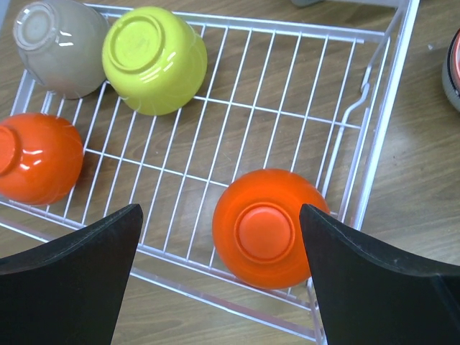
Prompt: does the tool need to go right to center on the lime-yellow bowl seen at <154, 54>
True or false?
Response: False

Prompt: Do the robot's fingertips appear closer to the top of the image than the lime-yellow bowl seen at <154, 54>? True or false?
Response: False.

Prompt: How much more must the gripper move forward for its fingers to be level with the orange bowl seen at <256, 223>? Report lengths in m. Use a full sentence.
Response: For the fingertips to be even with the orange bowl seen at <256, 223>, the arm must advance 0.032 metres.

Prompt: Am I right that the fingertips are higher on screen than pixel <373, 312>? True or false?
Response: True.

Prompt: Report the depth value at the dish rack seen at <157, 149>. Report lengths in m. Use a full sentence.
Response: In camera coordinates, the dish rack has a depth of 0.358 metres.

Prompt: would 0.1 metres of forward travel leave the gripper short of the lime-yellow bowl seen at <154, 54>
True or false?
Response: True

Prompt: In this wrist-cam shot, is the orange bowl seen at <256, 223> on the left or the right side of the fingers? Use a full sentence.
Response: To line up with the orange bowl seen at <256, 223>, the gripper must shift right.

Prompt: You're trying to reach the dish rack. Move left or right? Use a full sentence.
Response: Aligning the TCP with the dish rack requires a shift to the left.

